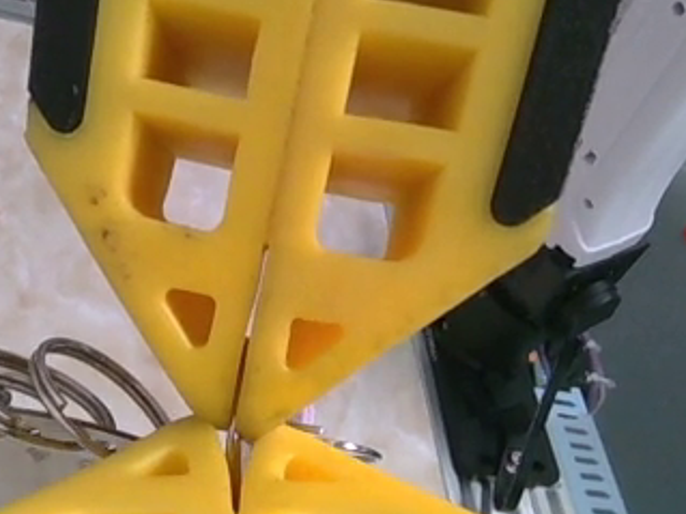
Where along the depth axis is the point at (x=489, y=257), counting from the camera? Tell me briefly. Measured from the camera, the point at (x=489, y=257) is 3.3 inches away.
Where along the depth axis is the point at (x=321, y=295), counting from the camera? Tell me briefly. Measured from the camera, the point at (x=321, y=295) is 3.3 inches away.
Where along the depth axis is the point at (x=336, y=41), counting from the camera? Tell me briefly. Measured from the camera, the point at (x=336, y=41) is 3.0 inches away.
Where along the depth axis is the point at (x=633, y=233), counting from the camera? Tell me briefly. Measured from the camera, the point at (x=633, y=233) is 18.8 inches away.
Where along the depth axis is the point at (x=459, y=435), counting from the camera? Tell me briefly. Measured from the camera, the point at (x=459, y=435) is 21.4 inches away.
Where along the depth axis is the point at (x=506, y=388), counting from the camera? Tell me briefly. Measured from the camera, the point at (x=506, y=388) is 22.6 inches away.
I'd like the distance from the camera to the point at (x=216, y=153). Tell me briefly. The point at (x=216, y=153) lies at roughly 3.5 inches from the camera.
